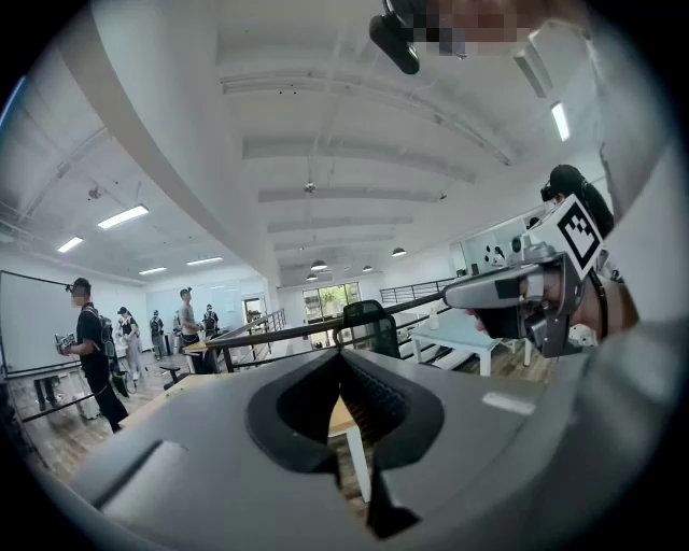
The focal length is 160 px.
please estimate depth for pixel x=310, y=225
526.1 centimetres or so.
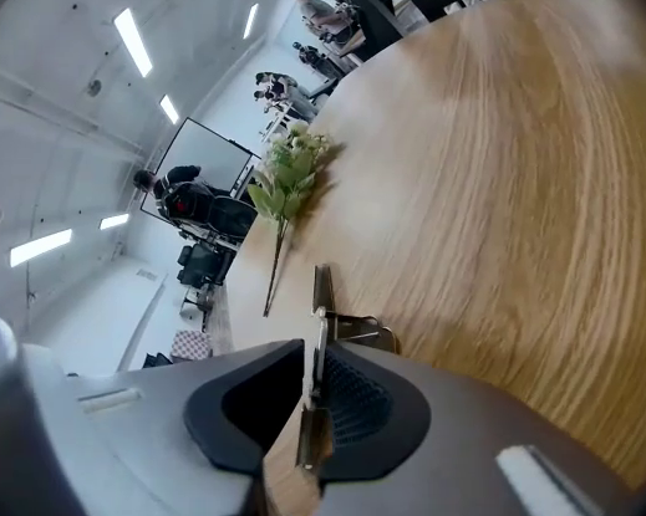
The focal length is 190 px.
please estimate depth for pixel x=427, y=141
16.3 centimetres or so.
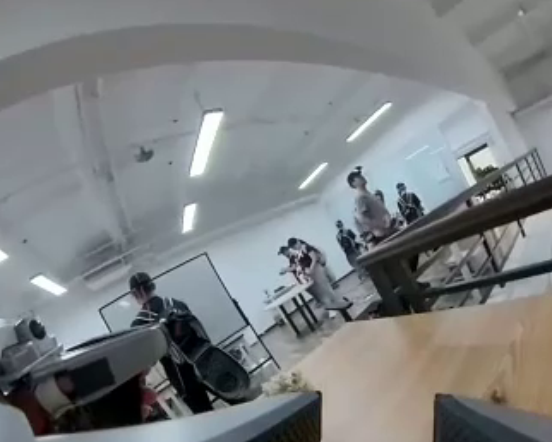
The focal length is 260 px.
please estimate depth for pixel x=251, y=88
404.2 centimetres or so.
